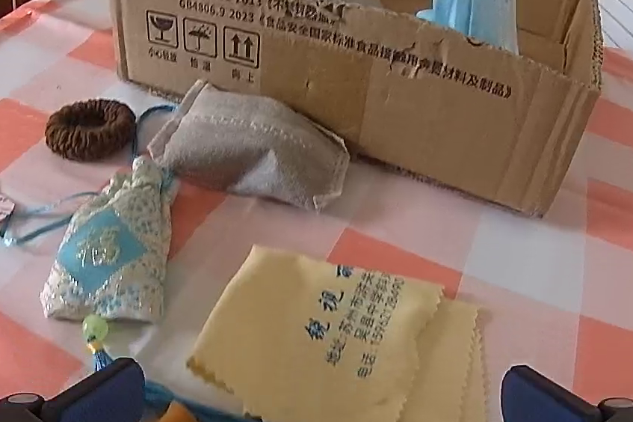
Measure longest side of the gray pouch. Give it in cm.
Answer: about 9.0 cm
